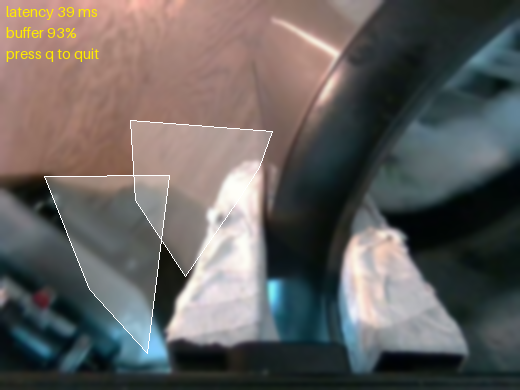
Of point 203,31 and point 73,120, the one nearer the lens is point 203,31.
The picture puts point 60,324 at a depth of 51.5 centimetres.
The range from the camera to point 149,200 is 65.8 centimetres.
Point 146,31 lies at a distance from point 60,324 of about 48.4 centimetres.
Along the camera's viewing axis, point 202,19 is 56.7 centimetres out.
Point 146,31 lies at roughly 59.2 centimetres from the camera.
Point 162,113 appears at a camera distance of 63.1 centimetres.
